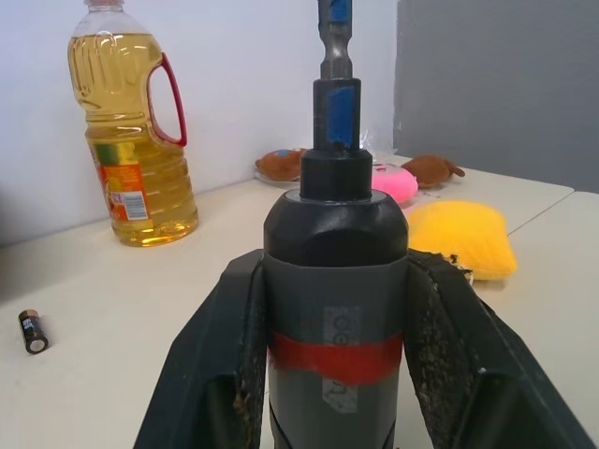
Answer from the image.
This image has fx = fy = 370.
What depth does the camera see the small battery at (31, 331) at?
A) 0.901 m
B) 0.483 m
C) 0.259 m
C) 0.259 m
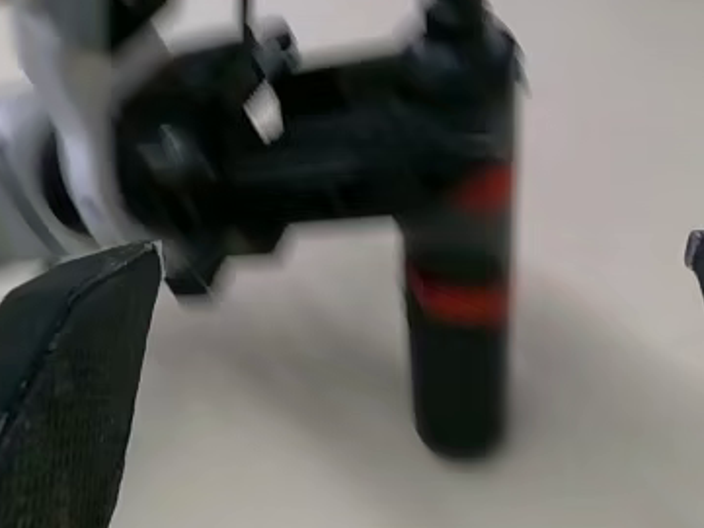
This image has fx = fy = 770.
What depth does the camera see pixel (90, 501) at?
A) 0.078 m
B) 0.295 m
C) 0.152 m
A) 0.078 m
